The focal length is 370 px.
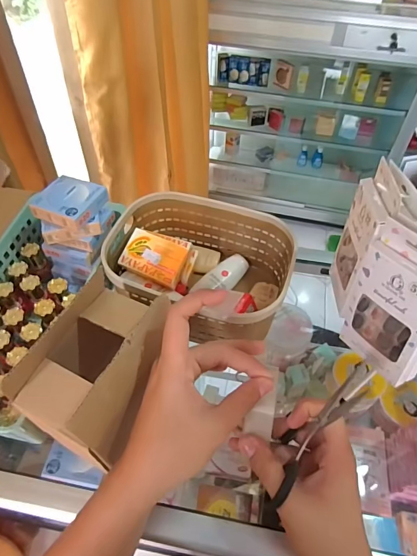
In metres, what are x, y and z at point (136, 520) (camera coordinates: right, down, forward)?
(-0.052, 0.174, 0.267)

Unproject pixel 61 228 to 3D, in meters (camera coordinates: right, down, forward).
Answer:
(-0.169, -0.057, 0.427)

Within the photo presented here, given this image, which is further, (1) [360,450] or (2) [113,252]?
(1) [360,450]

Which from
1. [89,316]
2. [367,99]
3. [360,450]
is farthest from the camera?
[367,99]

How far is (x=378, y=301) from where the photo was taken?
0.314 meters

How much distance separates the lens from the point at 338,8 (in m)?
1.384

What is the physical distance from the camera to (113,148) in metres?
1.101

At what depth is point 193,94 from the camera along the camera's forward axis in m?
1.280

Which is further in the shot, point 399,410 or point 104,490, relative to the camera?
point 399,410

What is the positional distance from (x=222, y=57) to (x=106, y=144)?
825mm

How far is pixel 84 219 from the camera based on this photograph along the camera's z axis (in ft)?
1.385

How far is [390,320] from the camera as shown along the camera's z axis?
31.7 cm

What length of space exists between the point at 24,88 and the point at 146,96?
438 millimetres

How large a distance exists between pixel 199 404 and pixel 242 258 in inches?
11.12

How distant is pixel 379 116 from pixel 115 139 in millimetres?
1151

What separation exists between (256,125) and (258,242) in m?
1.423

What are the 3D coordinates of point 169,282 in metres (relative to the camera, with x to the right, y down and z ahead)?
(-0.047, 0.006, 0.440)

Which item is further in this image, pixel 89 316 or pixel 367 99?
pixel 367 99

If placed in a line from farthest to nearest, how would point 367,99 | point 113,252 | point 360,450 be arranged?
point 367,99 → point 360,450 → point 113,252

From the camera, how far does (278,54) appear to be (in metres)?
1.559

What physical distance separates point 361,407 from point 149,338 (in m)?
0.438

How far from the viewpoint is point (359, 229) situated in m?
0.342

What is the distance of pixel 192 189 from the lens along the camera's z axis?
60.38 inches
